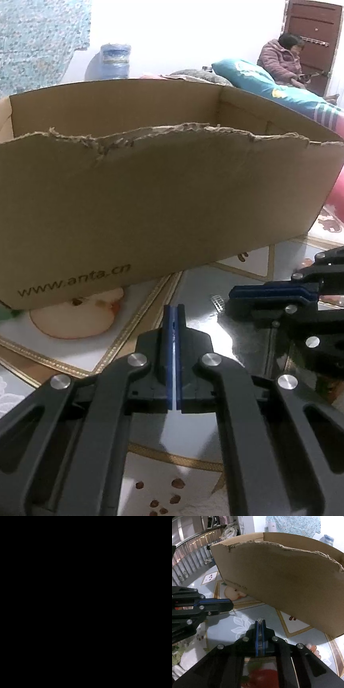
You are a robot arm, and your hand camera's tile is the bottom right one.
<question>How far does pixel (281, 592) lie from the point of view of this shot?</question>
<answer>10.6 centimetres</answer>
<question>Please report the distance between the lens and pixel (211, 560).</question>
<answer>174.5 centimetres</answer>
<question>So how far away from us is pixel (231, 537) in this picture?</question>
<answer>129.7 centimetres</answer>
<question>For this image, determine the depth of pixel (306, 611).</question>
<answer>10.0 centimetres</answer>
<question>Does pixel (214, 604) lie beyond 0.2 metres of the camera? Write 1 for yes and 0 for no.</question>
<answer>0</answer>
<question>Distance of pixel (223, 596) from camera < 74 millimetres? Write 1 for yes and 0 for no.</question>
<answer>0</answer>
